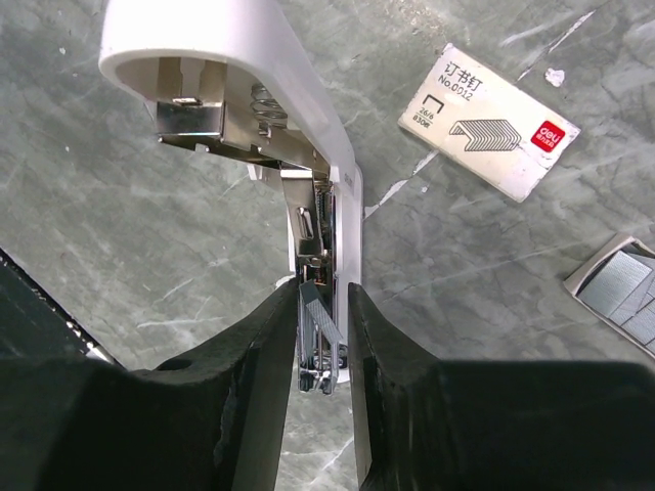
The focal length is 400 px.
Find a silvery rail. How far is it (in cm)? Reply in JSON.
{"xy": [305, 219], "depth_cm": 13.7}
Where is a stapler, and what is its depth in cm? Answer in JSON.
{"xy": [257, 83], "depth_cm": 6.5}
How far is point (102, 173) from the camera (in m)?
0.196
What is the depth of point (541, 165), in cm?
13.9
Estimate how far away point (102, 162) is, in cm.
19.5
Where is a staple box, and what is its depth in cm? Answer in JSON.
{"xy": [490, 122], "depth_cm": 13.8}
